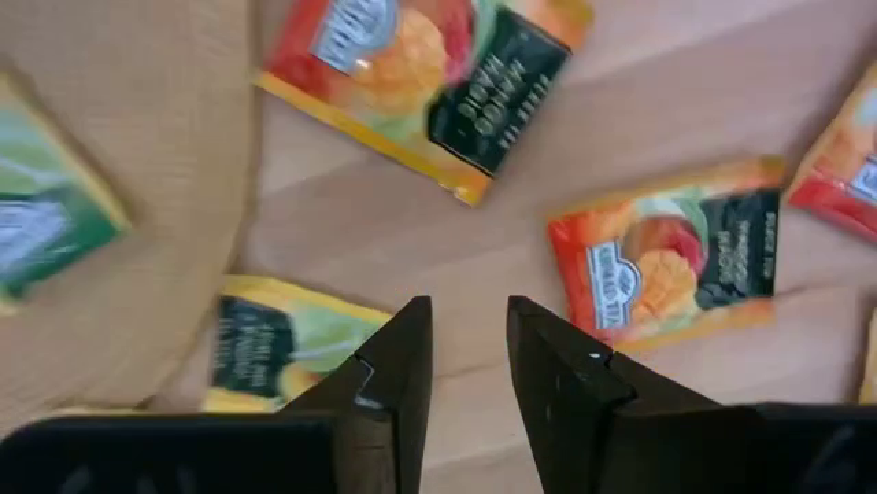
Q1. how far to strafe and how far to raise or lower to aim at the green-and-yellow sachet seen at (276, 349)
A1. left: 70 millimeters, then down: 39 millimeters

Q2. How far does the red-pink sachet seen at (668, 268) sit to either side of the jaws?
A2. right: 69 millimeters

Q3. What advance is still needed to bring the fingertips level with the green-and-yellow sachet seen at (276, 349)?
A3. 46 millimeters

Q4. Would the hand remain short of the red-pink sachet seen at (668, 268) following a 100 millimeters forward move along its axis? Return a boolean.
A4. false

